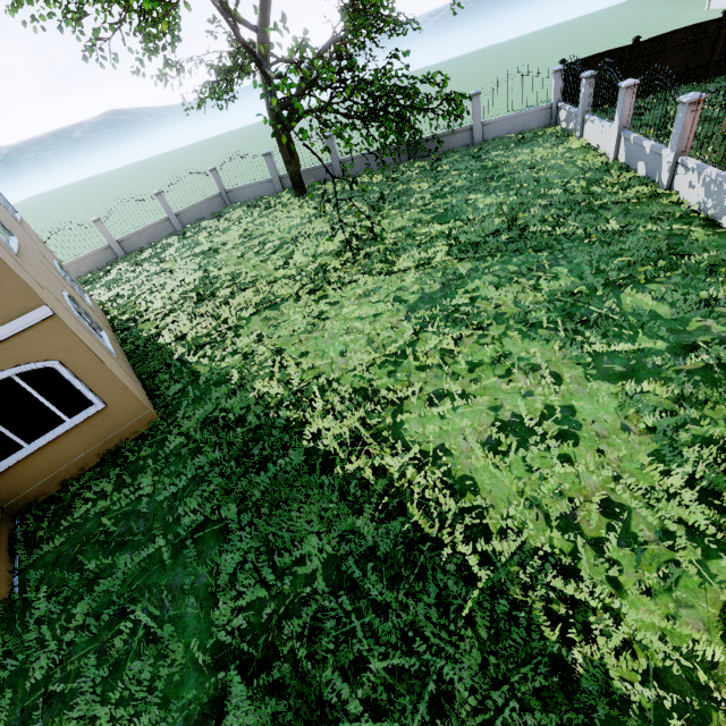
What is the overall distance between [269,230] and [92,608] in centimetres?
1561

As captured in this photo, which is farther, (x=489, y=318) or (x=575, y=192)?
(x=575, y=192)

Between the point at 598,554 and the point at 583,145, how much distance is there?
1644 cm

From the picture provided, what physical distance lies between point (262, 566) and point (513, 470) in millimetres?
4105

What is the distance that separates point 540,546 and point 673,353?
4511 mm

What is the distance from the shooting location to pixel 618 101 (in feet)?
39.1

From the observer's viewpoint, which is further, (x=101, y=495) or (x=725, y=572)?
(x=101, y=495)

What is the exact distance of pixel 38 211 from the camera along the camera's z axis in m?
54.4

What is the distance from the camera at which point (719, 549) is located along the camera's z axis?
440 centimetres

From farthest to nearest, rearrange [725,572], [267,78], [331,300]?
[267,78], [331,300], [725,572]

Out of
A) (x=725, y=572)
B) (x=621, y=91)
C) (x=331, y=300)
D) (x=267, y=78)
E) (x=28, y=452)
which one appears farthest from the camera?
(x=267, y=78)

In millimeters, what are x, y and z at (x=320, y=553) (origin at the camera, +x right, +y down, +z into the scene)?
(-648, 2893, 5527)

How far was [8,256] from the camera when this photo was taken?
6590mm

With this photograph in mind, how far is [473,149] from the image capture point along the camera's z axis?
1808cm

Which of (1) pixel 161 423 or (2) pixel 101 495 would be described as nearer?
(2) pixel 101 495

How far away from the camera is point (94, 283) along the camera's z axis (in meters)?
18.3

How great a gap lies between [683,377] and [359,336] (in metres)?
6.32

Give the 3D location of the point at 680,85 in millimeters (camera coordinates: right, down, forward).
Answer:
(14589, -12762, 16703)

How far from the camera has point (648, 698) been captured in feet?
12.1

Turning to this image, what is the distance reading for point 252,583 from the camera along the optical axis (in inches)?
206

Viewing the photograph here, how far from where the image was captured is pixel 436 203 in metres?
14.5

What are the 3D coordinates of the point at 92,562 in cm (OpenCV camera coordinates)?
(-464, 341, 622)

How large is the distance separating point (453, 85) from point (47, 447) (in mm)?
46648
